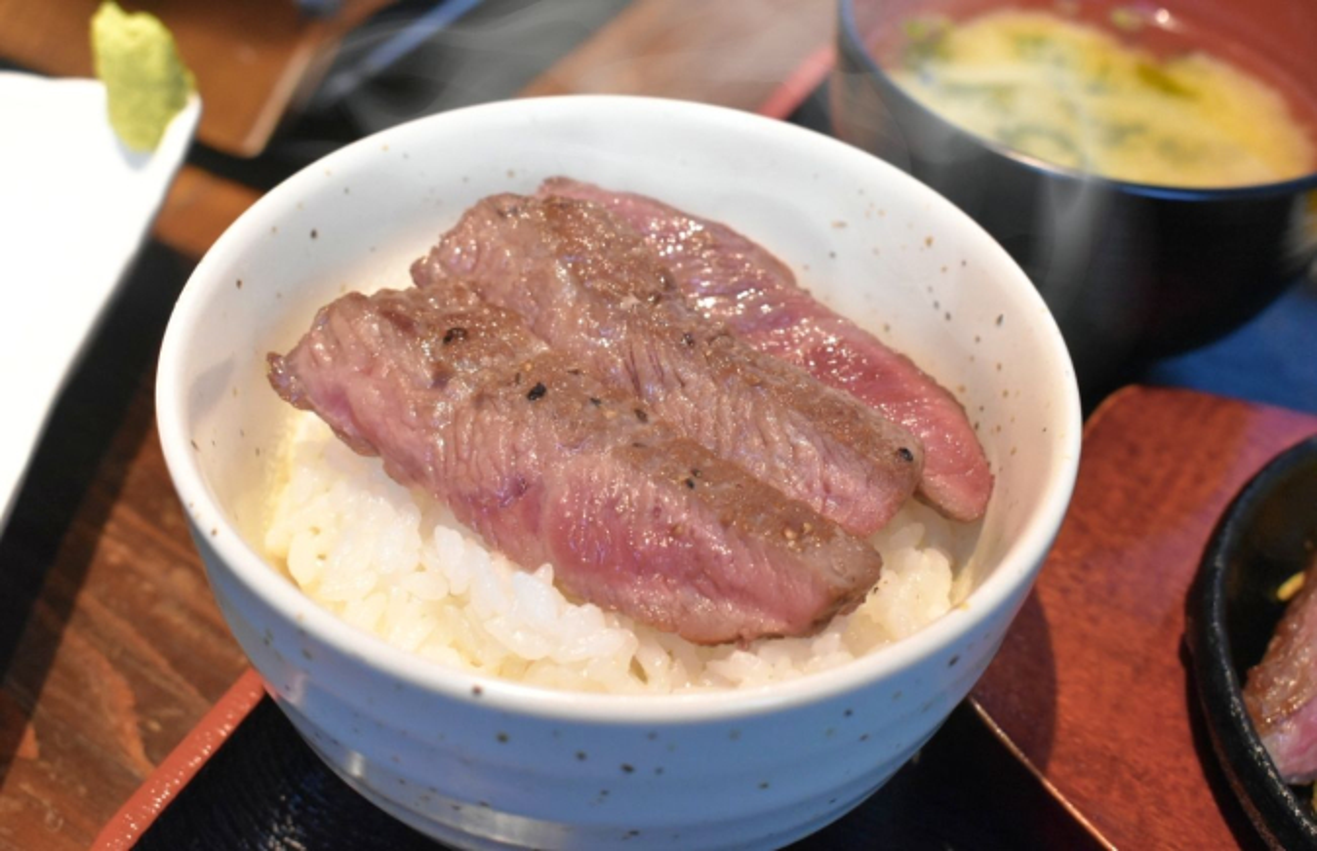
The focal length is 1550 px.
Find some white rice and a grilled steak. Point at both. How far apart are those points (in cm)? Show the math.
White rice: pixel (523, 607), depth ≈ 20.6 cm
Grilled steak: pixel (568, 469), depth ≈ 20.6 cm
Gap in the image plane ≈ 1.9 cm
Depth gap = 20.6 - 20.6 = 0.0 cm
Total distance = √(gap in the image plane² + depth gap²) = √(1.9² + 0.0²) = 1.9 cm
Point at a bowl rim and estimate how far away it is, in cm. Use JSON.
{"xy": [609, 705], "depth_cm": 16.9}
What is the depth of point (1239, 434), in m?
0.285
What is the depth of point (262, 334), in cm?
23.1
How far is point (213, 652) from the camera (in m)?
0.253
